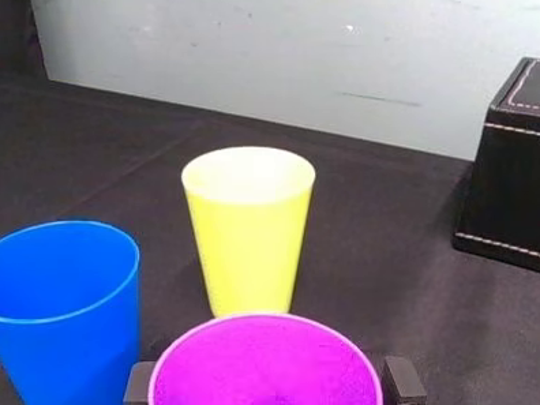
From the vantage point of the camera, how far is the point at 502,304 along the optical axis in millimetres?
306

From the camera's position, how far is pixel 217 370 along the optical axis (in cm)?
18.0

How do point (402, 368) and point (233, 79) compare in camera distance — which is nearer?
point (402, 368)

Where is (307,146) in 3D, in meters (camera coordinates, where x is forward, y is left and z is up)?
(0.494, -0.033, 0.049)

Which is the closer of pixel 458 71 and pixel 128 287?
pixel 128 287

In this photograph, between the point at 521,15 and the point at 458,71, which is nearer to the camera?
the point at 521,15

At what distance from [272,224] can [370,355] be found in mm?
87

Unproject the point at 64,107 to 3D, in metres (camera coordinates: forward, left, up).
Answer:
(0.587, 0.226, 0.104)

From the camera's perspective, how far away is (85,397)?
0.19 metres

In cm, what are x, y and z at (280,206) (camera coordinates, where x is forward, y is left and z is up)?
(23.8, -0.4, -0.2)

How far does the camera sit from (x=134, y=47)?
0.94m

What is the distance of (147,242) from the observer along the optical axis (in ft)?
1.16

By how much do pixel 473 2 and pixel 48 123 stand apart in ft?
1.64

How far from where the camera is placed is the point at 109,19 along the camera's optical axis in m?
0.94

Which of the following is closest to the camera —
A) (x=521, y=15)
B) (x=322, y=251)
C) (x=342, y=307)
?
(x=342, y=307)

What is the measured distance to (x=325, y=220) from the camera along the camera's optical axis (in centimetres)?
38.4

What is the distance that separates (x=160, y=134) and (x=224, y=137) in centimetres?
6.3

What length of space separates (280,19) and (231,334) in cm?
68.0

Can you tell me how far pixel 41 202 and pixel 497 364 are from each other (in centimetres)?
32.4

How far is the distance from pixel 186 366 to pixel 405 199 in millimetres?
278

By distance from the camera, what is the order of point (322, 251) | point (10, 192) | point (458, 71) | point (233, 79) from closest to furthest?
point (322, 251)
point (10, 192)
point (458, 71)
point (233, 79)

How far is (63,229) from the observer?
0.712 feet

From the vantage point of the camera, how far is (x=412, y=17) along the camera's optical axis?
70.2cm
